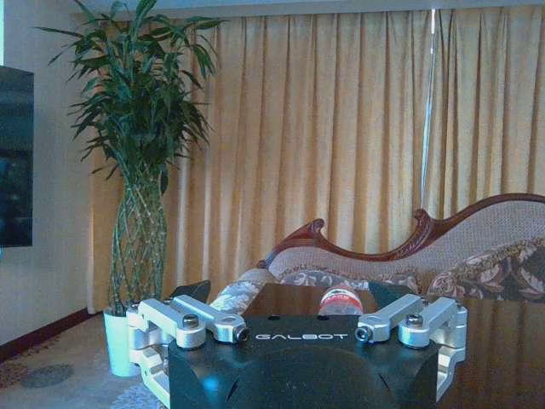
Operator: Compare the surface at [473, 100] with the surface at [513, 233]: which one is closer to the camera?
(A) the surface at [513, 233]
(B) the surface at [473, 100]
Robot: (A)
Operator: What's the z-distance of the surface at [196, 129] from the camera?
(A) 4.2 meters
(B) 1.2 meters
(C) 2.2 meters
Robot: (C)
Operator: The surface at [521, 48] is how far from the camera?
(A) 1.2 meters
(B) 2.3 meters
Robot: (B)
